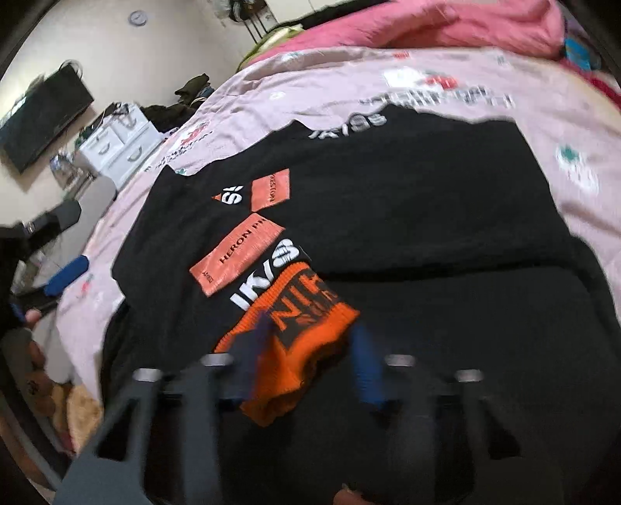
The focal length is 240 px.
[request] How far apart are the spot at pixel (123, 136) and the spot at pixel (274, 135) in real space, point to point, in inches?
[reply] Around 60.5 inches.
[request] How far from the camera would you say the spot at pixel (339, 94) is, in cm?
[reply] The depth is 33.8 centimetres.
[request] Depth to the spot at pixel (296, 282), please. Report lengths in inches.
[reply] It's about 5.1 inches away.
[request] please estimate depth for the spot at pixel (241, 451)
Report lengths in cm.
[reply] I'd say 9.3 centimetres.
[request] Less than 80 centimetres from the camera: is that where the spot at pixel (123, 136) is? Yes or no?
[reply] no
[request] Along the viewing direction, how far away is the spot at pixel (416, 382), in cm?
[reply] Looks like 6.3 centimetres.
